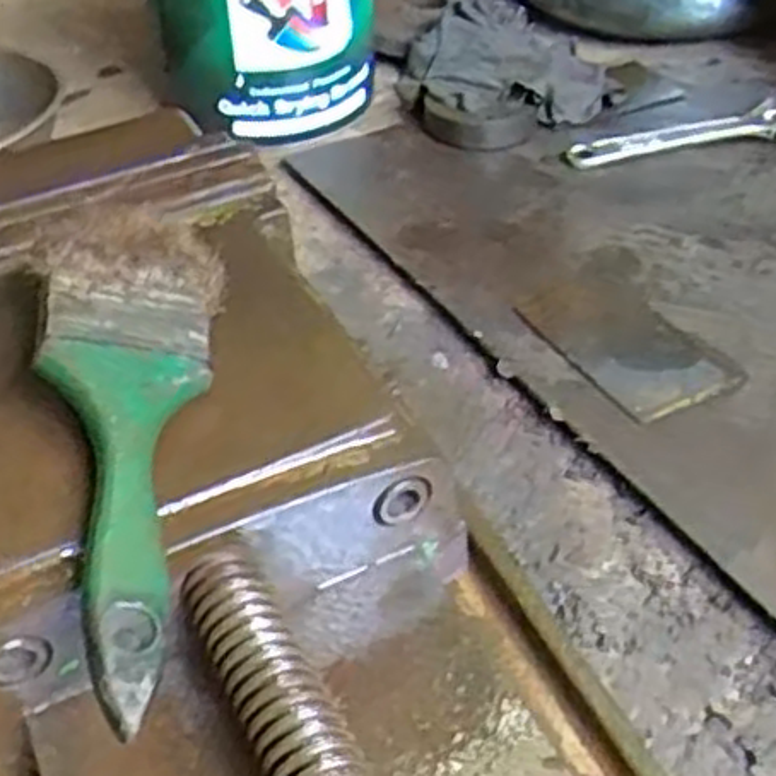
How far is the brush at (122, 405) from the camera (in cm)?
37.5
